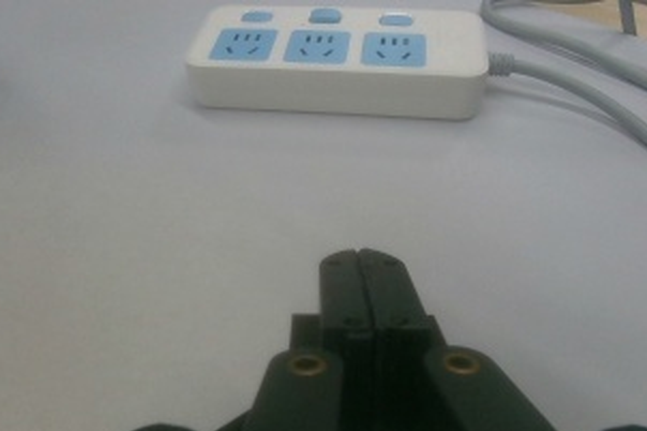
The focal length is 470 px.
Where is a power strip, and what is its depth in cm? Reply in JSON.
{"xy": [311, 58], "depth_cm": 25.0}
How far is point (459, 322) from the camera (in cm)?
18.6
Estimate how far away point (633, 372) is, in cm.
17.2
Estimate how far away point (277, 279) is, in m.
0.201
